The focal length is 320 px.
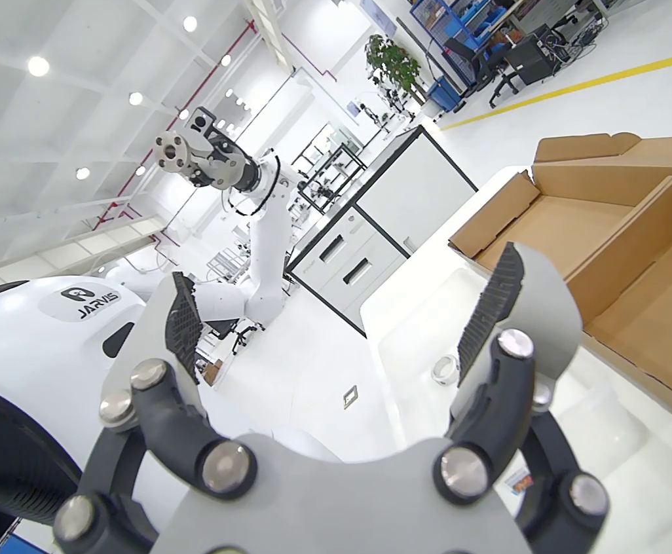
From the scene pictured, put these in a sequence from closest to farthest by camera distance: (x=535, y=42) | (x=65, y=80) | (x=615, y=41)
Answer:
(x=615, y=41) < (x=535, y=42) < (x=65, y=80)

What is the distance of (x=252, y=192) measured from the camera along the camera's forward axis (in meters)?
0.601

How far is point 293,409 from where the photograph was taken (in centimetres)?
266.1

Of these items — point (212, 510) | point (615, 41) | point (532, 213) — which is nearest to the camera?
point (212, 510)

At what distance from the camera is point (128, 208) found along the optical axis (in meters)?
5.884

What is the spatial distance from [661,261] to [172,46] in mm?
5698

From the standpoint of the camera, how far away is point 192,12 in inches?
155.93

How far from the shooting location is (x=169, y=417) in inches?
2.64

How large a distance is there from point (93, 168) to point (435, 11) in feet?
17.657

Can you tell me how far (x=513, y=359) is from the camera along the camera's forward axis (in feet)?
0.235

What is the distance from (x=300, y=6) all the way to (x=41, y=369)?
22.493ft

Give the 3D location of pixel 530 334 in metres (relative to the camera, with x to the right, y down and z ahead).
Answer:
(0.048, 0.015, 0.076)

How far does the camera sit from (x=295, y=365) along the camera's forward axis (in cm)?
322.6

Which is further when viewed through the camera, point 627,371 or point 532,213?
point 532,213

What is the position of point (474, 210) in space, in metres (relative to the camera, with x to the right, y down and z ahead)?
(0.362, -0.174, 0.811)

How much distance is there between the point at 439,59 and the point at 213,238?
4.746 m

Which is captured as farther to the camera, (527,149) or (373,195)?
(527,149)

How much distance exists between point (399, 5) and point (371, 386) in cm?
432.6

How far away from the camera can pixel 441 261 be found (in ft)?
2.506

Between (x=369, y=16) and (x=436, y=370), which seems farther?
(x=369, y=16)

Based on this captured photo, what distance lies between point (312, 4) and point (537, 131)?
16.468 feet

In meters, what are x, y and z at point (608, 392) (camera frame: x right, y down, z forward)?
(0.279, 0.121, 0.305)

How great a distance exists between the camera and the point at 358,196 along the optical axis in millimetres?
1100
